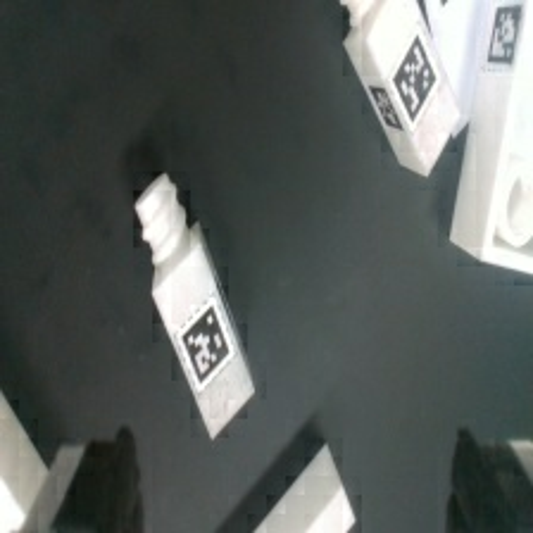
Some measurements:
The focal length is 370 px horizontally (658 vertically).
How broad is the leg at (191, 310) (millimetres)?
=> approximately 33 millimetres
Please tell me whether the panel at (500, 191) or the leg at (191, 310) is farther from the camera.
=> the panel
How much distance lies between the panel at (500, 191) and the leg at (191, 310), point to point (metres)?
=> approximately 0.200 metres
